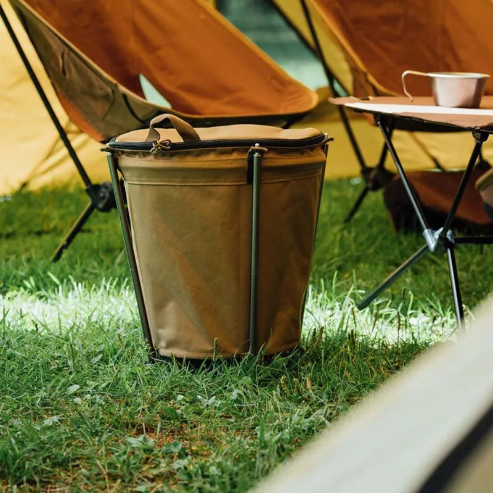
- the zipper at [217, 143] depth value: 1.99 metres
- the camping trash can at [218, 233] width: 0.40 metres
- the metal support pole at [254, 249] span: 0.36 metres
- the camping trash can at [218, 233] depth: 2.03 metres
